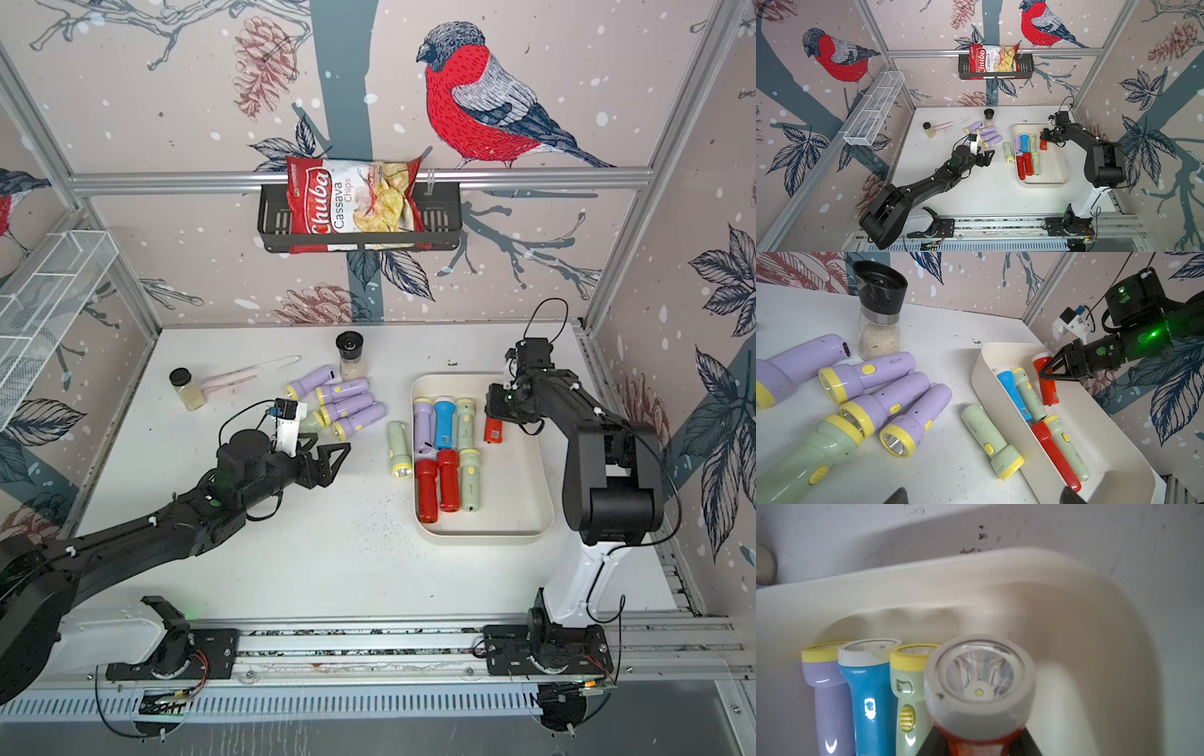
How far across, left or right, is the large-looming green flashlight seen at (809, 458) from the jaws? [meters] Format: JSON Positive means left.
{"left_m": 0.161}
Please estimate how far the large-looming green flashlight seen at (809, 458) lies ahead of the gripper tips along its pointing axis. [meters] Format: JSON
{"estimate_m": 0.053}
